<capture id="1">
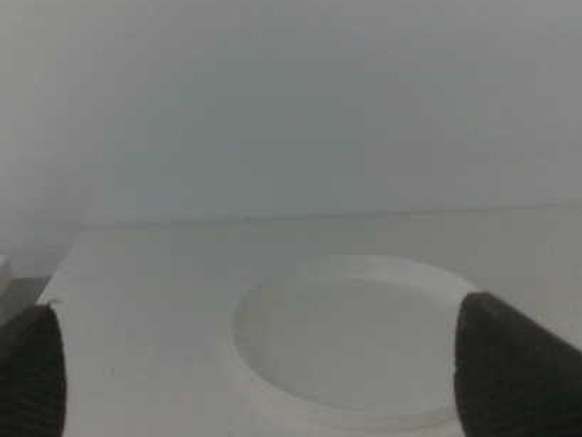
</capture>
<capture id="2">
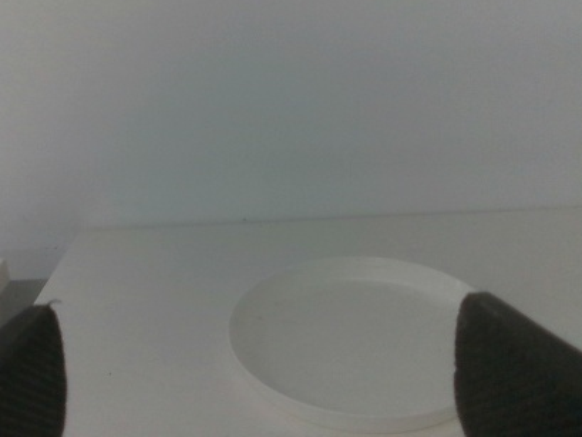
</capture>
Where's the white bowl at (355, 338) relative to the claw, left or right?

right

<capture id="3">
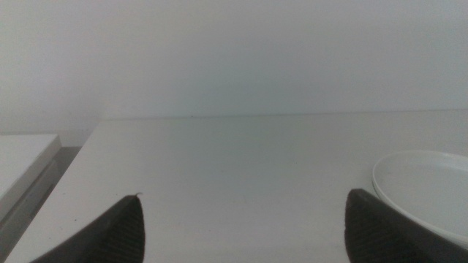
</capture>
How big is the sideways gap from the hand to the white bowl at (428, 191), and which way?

right 23.9 cm

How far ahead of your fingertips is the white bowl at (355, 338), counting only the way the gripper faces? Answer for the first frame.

28.0 cm

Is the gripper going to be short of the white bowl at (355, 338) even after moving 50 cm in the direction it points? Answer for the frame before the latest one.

no

